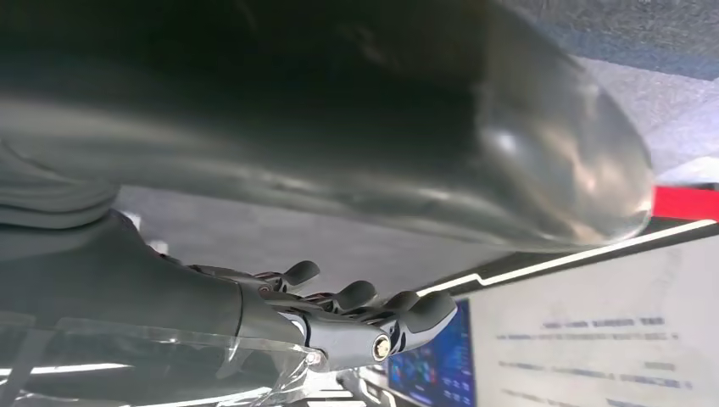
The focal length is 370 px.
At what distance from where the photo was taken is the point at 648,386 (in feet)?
8.87

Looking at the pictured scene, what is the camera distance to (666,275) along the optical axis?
2.77 meters

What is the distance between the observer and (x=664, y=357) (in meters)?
2.64

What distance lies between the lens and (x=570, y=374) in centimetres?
336.3

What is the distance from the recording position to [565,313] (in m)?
3.56

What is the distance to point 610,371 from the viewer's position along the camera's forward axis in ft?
9.85

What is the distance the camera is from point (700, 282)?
2.54 metres

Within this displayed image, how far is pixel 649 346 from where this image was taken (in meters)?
2.75
